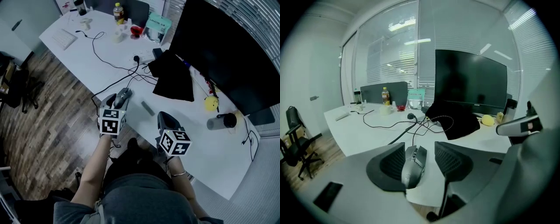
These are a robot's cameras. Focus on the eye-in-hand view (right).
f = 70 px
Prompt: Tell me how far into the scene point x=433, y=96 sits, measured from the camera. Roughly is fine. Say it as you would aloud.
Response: fifty-nine centimetres

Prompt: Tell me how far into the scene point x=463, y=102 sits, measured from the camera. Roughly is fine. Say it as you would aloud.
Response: thirty-nine centimetres

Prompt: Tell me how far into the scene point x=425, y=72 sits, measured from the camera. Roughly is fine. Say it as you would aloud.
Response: fifty-five centimetres

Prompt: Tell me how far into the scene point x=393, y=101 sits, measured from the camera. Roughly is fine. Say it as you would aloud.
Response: sixty-seven centimetres

